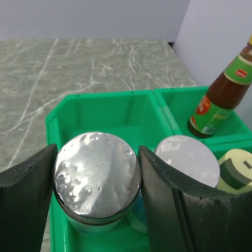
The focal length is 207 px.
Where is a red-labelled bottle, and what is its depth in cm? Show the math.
Pixel: (218, 100)
Edge pixels: (220, 74), (244, 94)
Size in the image = √((244 − 220)² + (94 − 74)²) = 31 px
Physical size ≈ 4.7 cm
Depth = focal length × physical size / size in the image = 207 × 4.7 / 31 = 31.4 cm
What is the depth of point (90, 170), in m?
0.126
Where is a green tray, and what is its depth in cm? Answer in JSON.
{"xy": [95, 95], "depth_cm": 32.5}
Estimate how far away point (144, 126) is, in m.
0.368
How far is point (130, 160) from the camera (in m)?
0.132
